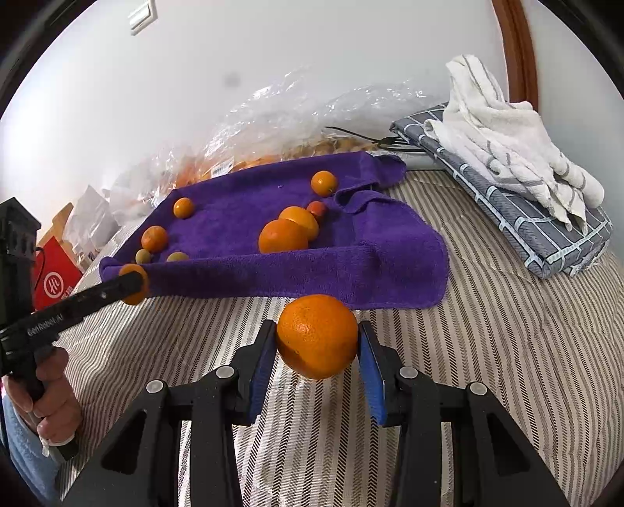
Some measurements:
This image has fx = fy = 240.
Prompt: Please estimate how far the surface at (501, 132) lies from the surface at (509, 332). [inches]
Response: 8 in

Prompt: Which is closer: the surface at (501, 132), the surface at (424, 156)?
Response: The surface at (501, 132)

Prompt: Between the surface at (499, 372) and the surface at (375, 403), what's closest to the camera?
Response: The surface at (375, 403)

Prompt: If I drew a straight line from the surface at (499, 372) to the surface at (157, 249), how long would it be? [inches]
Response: 15 in

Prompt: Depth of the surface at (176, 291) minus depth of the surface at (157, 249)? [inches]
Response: -3 in

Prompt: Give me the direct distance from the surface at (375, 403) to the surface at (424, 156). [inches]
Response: 13 in

